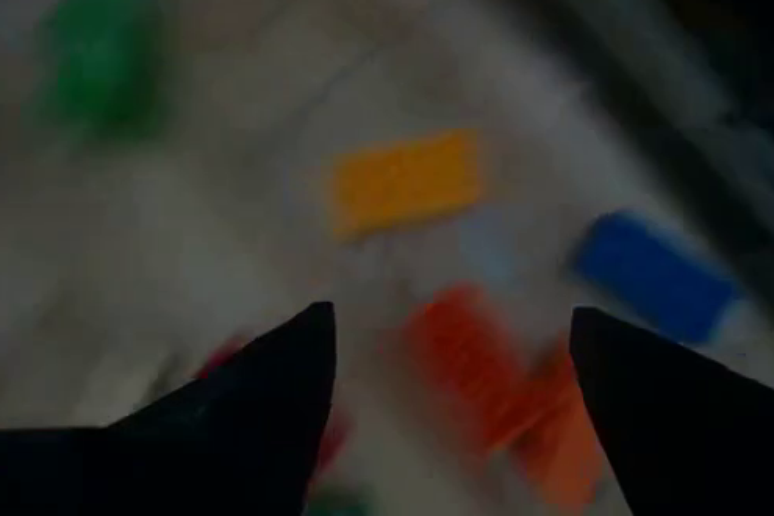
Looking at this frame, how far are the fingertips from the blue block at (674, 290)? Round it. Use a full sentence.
The Euclidean distance from the gripper fingertips to the blue block at (674, 290) is 6 inches.

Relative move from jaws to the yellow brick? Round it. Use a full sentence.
The end effector reaches the yellow brick with its fingertips after moving 0 inches left, 0 inches up and 4 inches forward.

